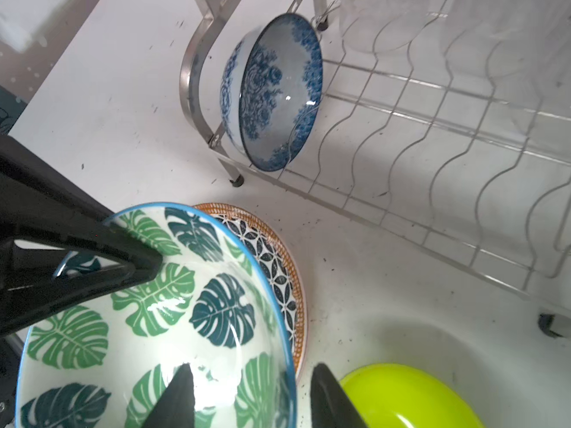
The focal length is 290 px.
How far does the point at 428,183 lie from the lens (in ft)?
1.00

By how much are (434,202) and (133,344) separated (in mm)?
281

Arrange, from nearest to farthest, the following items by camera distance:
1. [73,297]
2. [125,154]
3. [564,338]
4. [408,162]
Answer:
[73,297], [564,338], [408,162], [125,154]

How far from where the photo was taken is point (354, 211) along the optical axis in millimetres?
312

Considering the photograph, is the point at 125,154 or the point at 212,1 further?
the point at 125,154

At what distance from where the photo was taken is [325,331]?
0.28 m

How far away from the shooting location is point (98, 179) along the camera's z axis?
0.40 meters

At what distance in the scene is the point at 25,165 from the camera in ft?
0.33

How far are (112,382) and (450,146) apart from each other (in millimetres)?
337

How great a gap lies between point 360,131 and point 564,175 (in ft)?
0.58

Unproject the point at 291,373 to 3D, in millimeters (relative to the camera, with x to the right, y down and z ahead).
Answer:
(1, 46, 90)

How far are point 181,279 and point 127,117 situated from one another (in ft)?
1.24

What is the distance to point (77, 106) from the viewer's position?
0.45 metres

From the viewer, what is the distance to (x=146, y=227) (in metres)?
0.12

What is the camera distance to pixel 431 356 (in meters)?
0.26

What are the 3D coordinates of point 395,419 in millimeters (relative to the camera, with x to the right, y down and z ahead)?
(83, 146, 234)

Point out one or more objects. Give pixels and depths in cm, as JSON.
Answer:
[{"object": "blue-floral bowl", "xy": [271, 91], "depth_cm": 29.3}]
